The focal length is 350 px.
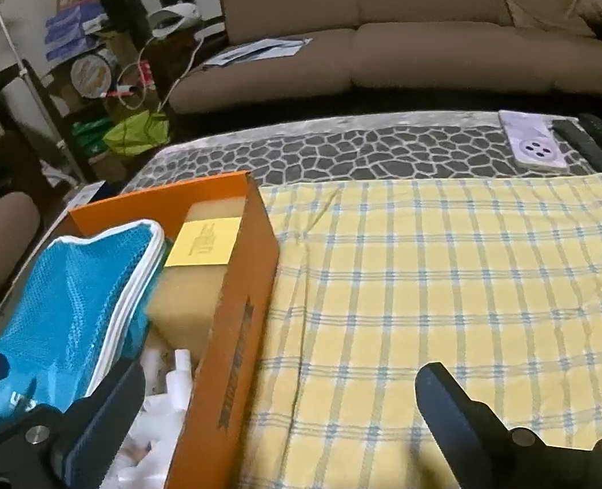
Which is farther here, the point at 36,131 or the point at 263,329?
the point at 36,131

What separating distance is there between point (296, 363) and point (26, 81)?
4.270 feet

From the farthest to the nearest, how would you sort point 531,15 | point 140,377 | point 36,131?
1. point 36,131
2. point 531,15
3. point 140,377

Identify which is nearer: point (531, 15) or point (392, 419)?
point (392, 419)

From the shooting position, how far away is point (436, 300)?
0.266 m

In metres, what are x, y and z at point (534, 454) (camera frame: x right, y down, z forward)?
(0.055, 0.047, 0.057)

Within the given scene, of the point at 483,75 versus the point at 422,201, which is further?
the point at 483,75

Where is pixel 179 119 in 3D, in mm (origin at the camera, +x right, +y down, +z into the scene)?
(-410, -432, 1100)

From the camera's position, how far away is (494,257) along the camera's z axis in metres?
0.282

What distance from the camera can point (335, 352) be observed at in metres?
0.253

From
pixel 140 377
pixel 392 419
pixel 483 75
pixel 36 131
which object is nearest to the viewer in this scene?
pixel 140 377

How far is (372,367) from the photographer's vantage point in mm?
237

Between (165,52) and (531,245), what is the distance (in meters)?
1.202

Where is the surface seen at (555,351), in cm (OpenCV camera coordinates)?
(19.3, 7.7, 20.4)

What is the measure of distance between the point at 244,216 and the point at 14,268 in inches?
32.37

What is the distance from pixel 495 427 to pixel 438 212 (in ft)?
0.965

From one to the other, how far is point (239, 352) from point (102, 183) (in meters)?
0.920

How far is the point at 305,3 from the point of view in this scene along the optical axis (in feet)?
3.973

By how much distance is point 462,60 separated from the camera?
79.5 cm

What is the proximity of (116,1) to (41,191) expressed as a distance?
110.6 centimetres

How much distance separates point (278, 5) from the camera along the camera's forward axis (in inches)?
48.87

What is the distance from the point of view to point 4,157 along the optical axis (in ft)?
2.175

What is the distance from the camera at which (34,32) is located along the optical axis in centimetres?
115.7
